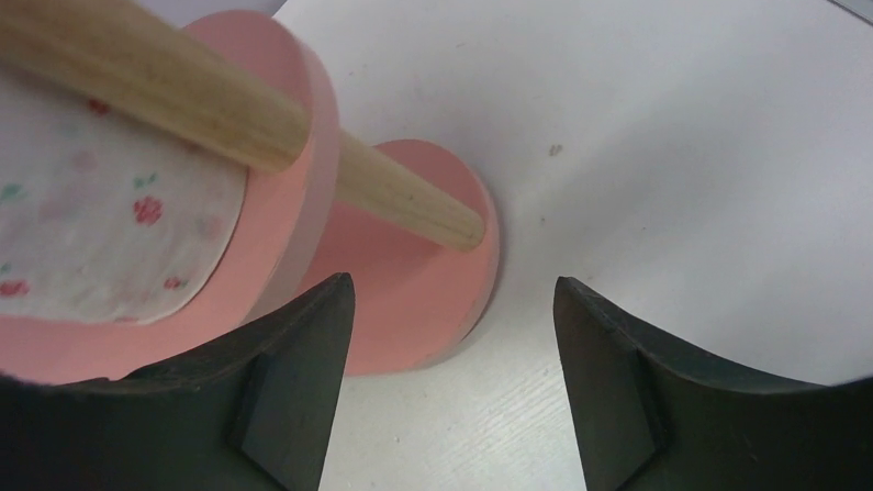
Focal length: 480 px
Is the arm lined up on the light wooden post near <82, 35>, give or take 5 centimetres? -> no
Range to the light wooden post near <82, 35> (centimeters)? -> 12 centimetres
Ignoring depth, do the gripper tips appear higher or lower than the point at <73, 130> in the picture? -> lower
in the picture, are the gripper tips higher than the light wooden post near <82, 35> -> no
